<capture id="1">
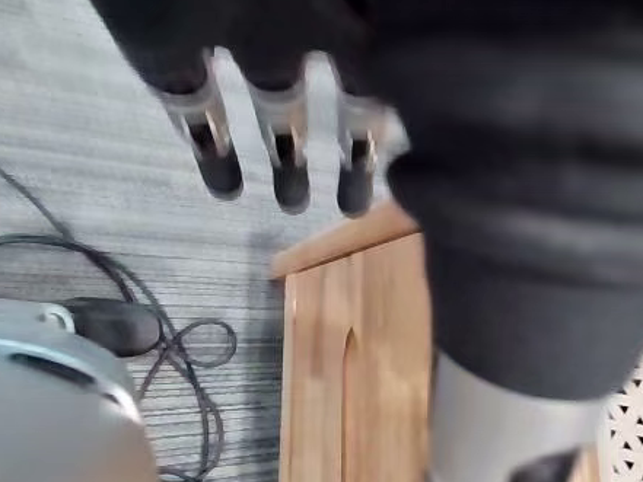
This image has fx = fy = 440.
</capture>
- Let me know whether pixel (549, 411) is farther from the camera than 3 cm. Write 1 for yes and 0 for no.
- 1
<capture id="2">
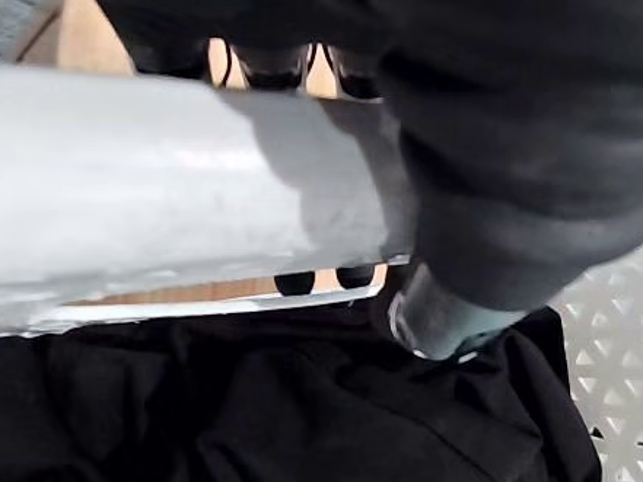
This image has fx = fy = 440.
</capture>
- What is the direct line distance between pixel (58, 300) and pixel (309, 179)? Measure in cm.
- Approx. 4.5 cm.
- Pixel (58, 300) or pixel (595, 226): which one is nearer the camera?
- Pixel (595, 226).
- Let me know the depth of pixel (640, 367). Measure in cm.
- Approx. 20.3 cm.
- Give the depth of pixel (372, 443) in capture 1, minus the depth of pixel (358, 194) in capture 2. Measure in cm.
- 23.9 cm.
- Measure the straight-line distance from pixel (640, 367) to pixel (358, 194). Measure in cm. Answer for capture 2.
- Approx. 21.2 cm.
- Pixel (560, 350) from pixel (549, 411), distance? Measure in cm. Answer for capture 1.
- Approx. 1.2 cm.
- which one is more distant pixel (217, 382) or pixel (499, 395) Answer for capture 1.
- Pixel (217, 382).
